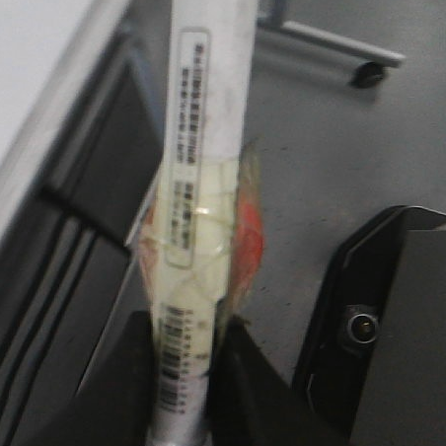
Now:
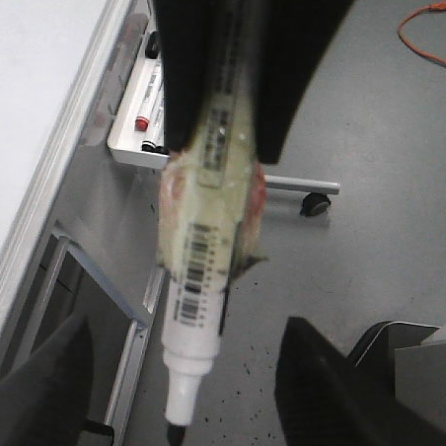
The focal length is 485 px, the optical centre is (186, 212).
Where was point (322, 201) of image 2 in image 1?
[376, 74]
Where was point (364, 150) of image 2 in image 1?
[440, 24]
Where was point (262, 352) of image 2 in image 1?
[275, 210]
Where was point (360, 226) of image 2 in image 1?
[409, 107]
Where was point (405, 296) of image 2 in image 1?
[431, 186]
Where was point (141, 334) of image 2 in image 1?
hidden
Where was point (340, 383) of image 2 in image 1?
on the gripper
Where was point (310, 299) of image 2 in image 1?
[335, 170]
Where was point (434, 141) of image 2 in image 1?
out of view
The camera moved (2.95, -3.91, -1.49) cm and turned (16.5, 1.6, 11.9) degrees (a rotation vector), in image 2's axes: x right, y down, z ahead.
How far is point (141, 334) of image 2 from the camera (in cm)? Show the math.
Same point in image 1: hidden, so can't triangulate
Depth by eye ≈ 68.0 cm
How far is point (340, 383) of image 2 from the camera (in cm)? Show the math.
Same point in image 1: it moves with the camera, so can't triangulate
Depth by eye ≈ 8.4 cm
